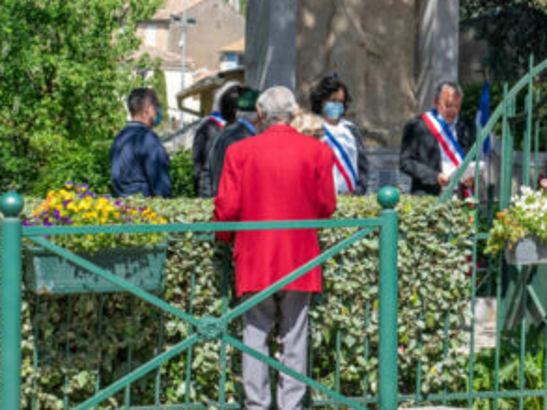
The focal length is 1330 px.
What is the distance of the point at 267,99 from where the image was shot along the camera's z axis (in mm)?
7376

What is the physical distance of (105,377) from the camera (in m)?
7.34

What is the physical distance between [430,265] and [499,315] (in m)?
0.60

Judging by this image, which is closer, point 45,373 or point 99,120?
point 45,373

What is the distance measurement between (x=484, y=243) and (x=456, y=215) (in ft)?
1.45

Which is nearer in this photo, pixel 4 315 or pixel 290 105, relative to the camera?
pixel 4 315

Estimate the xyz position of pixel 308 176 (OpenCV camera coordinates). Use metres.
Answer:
(0.19, -0.16, 7.20)

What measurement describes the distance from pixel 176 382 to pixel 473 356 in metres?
1.70

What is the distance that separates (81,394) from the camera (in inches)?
287

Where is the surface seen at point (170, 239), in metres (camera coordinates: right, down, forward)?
(-0.54, 0.18, 7.24)

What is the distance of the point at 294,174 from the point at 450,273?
1.18m

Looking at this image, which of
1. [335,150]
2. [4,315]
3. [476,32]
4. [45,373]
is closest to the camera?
[4,315]

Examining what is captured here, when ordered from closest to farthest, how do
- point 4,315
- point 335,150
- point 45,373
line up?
point 4,315, point 45,373, point 335,150

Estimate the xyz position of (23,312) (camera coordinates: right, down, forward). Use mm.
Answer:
(-1266, 541, 7094)

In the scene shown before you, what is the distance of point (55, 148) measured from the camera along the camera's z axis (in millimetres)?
18116

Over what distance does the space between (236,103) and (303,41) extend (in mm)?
4870

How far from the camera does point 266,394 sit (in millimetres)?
7361

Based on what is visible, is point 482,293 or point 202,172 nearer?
point 482,293

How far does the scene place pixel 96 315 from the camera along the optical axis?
7247 mm

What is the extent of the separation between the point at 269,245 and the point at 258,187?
1.12 ft

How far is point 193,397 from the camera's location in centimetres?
749

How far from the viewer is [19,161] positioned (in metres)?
17.9

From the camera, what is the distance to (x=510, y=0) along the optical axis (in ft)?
55.5
